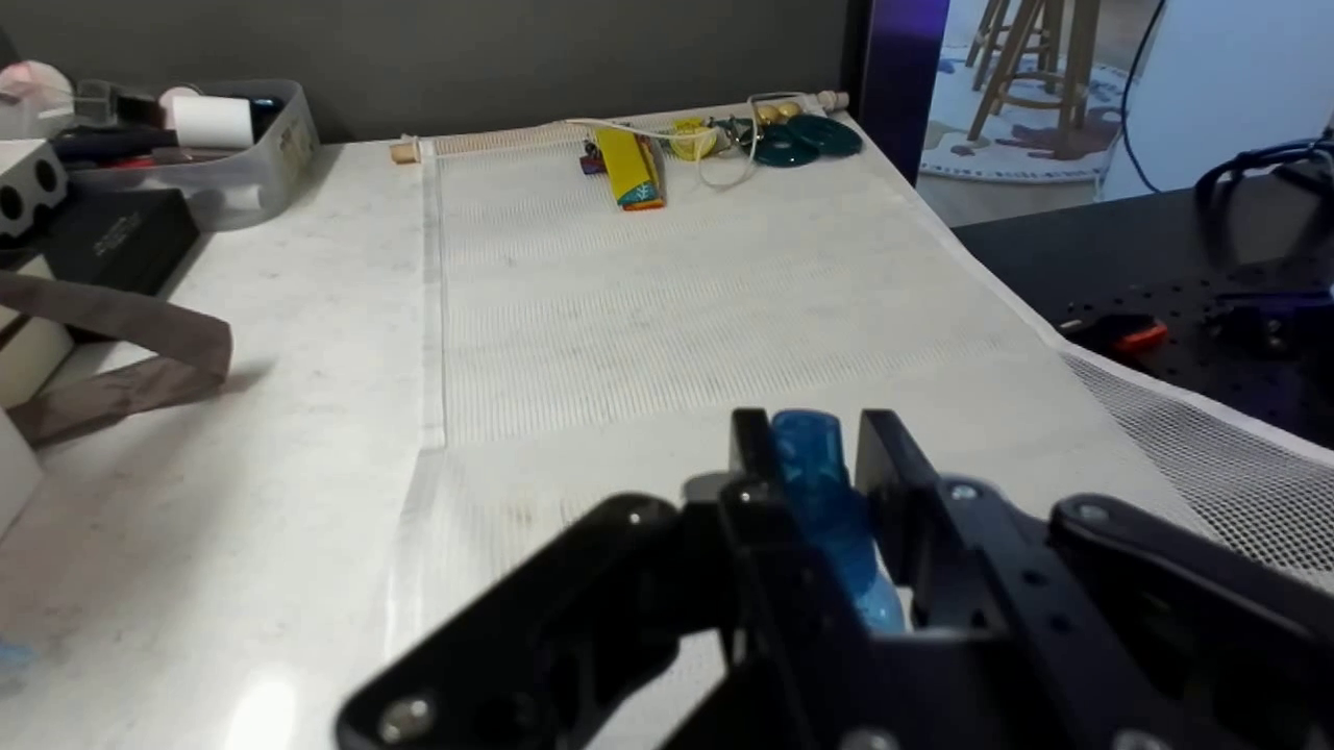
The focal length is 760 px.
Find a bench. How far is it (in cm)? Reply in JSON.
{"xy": [313, 313], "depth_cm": 39.8}
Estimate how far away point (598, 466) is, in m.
0.310
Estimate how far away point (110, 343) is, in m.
0.379
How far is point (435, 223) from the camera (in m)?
0.469
